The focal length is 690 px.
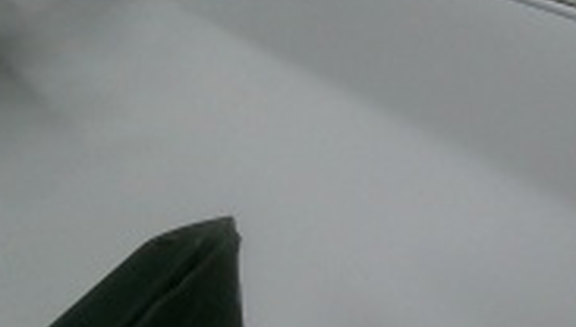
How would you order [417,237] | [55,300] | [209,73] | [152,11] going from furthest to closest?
[152,11] > [209,73] > [55,300] > [417,237]

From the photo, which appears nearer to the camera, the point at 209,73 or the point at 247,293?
the point at 247,293

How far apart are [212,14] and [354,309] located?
20.9 cm

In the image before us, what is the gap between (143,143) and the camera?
11.75 inches

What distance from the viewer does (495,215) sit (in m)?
0.205

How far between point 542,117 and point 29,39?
0.288 metres

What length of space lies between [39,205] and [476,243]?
17.6 centimetres

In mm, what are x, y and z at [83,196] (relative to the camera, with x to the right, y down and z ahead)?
(-77, 14, 285)

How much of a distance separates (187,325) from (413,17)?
0.248 metres

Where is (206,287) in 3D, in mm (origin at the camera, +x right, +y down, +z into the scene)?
(-9, 15, 84)

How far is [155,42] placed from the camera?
361 mm

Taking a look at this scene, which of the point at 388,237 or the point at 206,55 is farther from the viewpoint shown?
the point at 206,55

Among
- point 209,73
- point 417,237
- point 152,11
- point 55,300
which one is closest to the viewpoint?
point 417,237

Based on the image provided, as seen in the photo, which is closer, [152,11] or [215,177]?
[215,177]

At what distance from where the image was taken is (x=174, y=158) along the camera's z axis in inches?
11.17

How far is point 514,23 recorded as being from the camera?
27.5 cm

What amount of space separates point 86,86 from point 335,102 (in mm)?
133

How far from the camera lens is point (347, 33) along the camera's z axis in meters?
0.311

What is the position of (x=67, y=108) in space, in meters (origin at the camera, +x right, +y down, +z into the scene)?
(-0.097, -0.024, 0.340)

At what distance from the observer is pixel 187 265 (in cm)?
8.3

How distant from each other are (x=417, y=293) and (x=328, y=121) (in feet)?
0.309

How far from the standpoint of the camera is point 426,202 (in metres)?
0.219

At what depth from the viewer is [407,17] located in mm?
305
